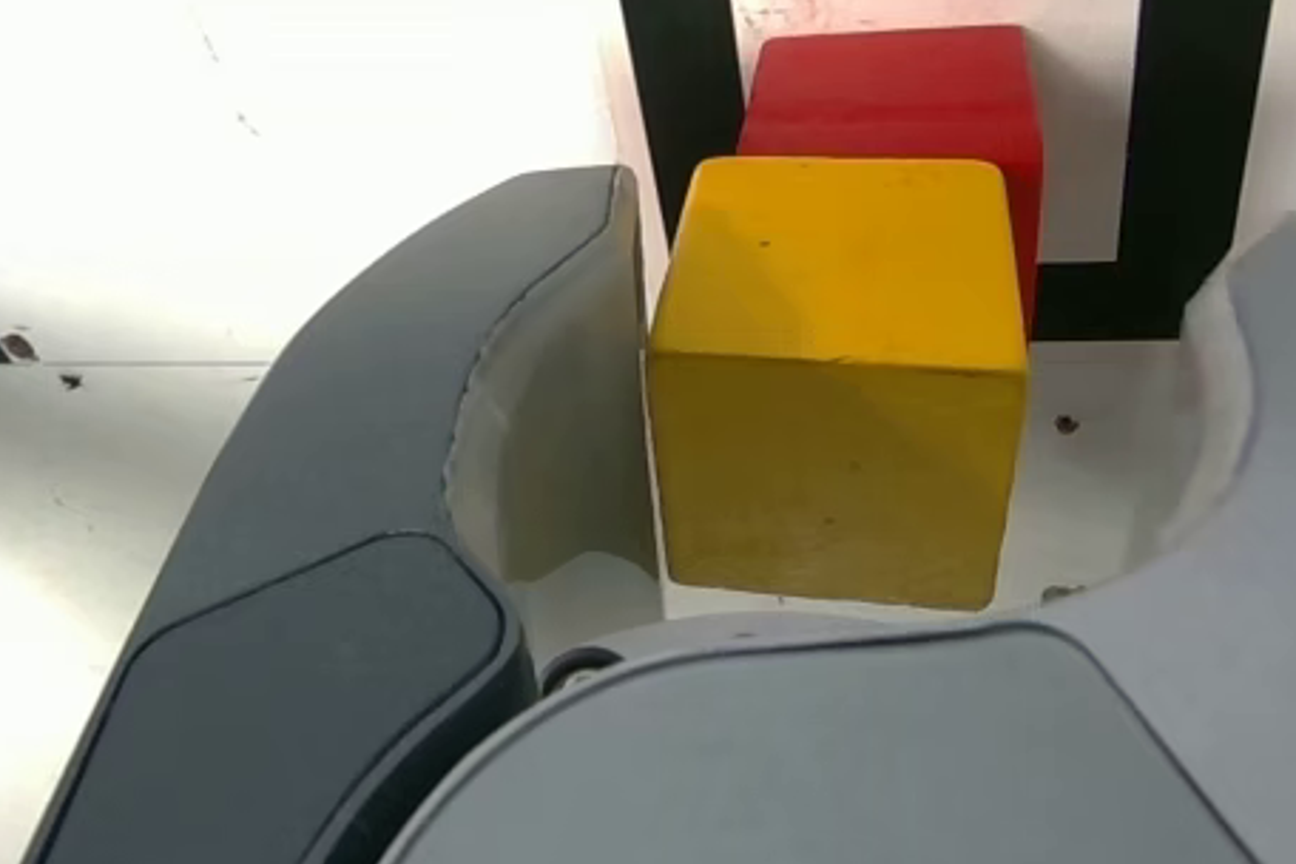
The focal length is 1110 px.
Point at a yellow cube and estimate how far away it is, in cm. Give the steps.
Pixel: (794, 362)
Endpoints: (648, 379), (1023, 385)
Span in the image = √((1023 − 648)² + (385 − 379)²) = 375 px
True span ≈ 3.7 cm
Distance = focal length × true span / span in the image = 1110 × 3.7 / 375 = 11.0 cm
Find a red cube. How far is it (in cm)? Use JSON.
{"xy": [922, 92], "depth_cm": 15.8}
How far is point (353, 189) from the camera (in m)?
0.216
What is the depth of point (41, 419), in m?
0.281
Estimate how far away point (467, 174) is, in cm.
20.8
